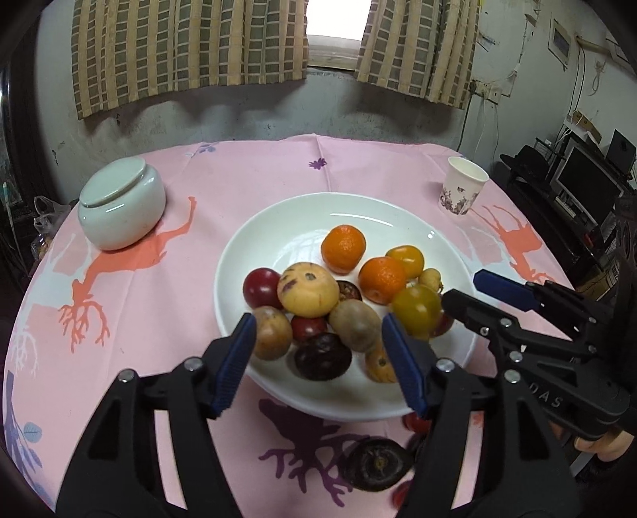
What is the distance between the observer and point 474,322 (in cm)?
11.6

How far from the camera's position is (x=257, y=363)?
162mm

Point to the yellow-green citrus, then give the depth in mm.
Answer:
[416, 309], 166 mm

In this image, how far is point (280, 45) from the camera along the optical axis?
1.731 ft

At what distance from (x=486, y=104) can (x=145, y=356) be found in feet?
4.59

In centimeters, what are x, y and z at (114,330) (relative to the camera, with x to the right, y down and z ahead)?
(-20.5, 7.8, 17.3)

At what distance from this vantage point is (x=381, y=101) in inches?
31.67

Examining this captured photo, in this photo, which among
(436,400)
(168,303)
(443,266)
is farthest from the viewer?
(443,266)

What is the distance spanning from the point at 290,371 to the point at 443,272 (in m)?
0.20

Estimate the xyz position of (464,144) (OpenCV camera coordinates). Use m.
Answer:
(0.691, -0.515, 0.924)

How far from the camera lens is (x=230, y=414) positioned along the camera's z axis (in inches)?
5.91

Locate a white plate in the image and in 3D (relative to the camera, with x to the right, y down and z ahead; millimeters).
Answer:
(358, 199), at (52, -68, 305)

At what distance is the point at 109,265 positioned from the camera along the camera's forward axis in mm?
226

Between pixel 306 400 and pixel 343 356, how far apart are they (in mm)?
42

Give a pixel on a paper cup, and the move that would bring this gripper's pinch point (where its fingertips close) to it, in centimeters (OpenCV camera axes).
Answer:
[462, 191], offset (21.7, -12.7, 18.4)

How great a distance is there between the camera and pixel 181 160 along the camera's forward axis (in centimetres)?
38.3

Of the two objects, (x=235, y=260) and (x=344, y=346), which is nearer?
(x=344, y=346)

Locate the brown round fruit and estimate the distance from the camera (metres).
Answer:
(354, 325), 0.162 metres

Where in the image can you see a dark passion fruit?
[374,462]

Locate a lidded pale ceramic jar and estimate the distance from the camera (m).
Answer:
(122,209), 0.216 m

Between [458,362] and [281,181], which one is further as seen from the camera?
[281,181]

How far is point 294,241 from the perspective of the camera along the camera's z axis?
0.27 metres

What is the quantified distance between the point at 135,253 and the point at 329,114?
83.9cm
